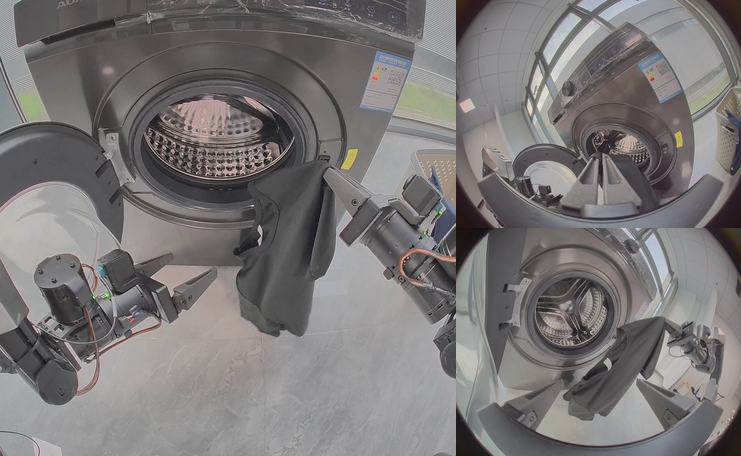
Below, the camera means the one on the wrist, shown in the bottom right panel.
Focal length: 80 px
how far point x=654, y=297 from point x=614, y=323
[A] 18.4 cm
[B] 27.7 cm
[B]
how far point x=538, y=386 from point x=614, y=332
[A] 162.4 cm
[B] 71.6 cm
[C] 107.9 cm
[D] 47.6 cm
[D]
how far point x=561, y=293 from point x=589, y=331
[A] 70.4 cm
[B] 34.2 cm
[B]
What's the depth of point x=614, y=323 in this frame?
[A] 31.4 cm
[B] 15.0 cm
[A]
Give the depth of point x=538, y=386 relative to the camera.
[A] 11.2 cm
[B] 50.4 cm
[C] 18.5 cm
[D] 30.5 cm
[D]
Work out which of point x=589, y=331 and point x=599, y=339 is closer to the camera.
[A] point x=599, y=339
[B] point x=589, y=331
[A]
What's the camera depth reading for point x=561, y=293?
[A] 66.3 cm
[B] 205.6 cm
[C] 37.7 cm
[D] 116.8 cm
[C]
